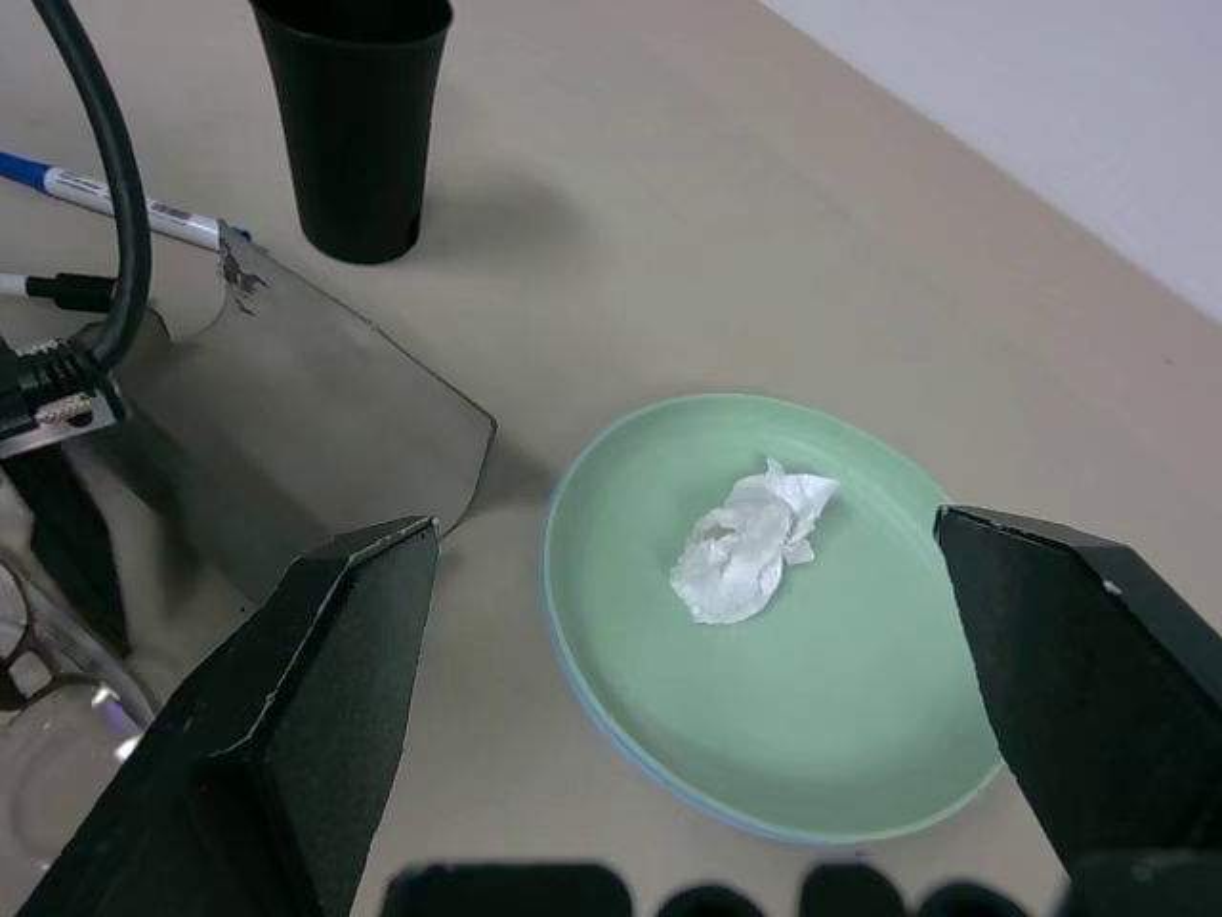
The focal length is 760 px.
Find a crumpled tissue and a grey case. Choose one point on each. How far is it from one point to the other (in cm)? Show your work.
Crumpled tissue: at (755, 543), depth ≈ 30.6 cm
Grey case: at (325, 438), depth ≈ 30.5 cm
Difference across the image ≈ 18.0 cm
Depth difference = 30.6 - 30.5 = 0.1 cm
Straight-line distance = √(difference across the image² + depth difference²) = √(18.0² + 0.1²) = 18.0 cm
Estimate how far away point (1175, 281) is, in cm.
55.2
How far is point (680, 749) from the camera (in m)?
0.26
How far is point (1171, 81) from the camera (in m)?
0.51
